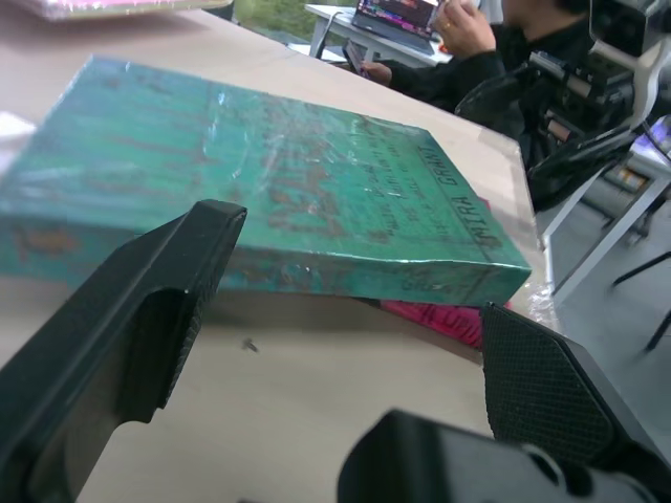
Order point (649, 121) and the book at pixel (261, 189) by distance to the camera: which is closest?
the book at pixel (261, 189)
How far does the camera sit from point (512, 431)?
0.081 m
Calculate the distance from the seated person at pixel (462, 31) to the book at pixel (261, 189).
0.899 m
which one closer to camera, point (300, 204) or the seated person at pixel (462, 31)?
point (300, 204)
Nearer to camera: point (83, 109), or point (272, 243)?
point (272, 243)
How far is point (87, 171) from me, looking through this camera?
0.156 m
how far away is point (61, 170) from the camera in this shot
0.151 m
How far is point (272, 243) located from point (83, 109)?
0.116 m
